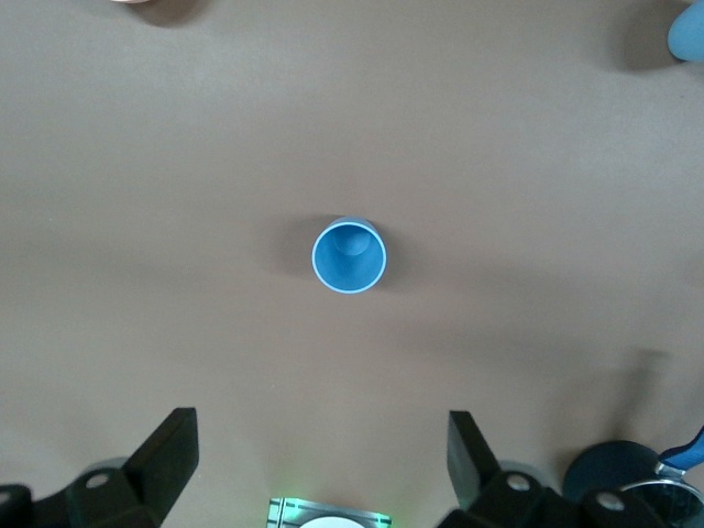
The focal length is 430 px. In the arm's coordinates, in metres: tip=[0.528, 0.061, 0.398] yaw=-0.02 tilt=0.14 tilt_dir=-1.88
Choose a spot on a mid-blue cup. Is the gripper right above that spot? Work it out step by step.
Mid-blue cup: at (349, 255)
Where the gripper would land: (355, 235)
Gap right in the picture ≈ -0.007 m
Gap up in the picture ≈ -0.025 m
Picture right, in the arm's axes = (cos(yaw), sin(yaw)) = (cos(-0.02), sin(-0.02)) = (1.000, -0.020)
Picture up, in the arm's axes = (-sin(yaw), cos(yaw)) = (0.020, 1.000)
Move = gap right × picture right + gap up × picture up = -0.007 × (1.000, -0.020) + (-0.025) × (0.020, 1.000) = (-0.007, -0.025) m
New position = tip + move = (0.528, 0.061) + (-0.007, -0.025) = (0.521, 0.036) m
Length of the move = √((-0.007)² + (-0.025)²) = 0.026 m
Lined up (within 0.02 m)? 0.026 ≥ 0.02, so no
